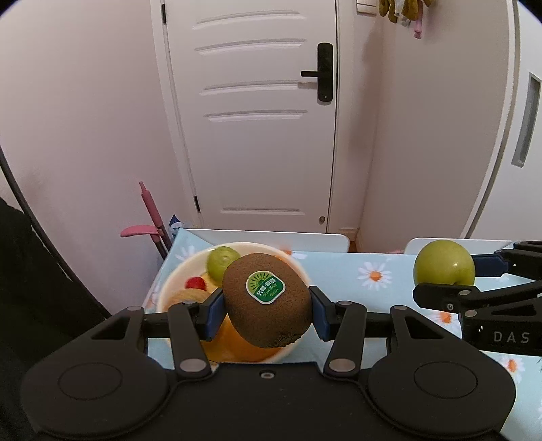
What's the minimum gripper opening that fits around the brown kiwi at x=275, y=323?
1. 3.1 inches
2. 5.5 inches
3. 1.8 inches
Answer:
3
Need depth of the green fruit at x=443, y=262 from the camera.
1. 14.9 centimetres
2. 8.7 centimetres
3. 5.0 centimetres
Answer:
1
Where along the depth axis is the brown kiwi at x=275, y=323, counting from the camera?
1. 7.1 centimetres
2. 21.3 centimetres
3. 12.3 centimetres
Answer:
3
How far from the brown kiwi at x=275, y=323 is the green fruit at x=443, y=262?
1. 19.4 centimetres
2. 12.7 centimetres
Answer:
2
